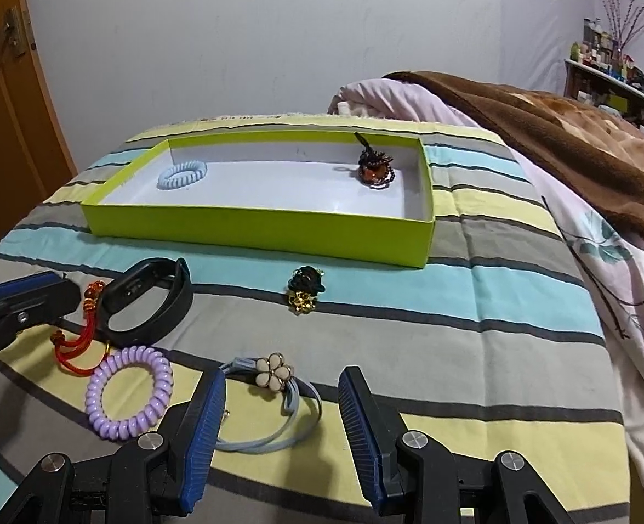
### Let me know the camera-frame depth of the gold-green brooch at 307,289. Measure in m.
About 0.184 m.

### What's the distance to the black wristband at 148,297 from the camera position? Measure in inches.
About 7.6 in.

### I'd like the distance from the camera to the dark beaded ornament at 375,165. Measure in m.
About 0.288 m.

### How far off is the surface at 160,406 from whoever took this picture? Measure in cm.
About 12.9 cm.

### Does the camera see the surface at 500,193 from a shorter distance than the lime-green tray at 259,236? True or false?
False.

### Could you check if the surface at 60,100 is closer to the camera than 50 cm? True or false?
False.

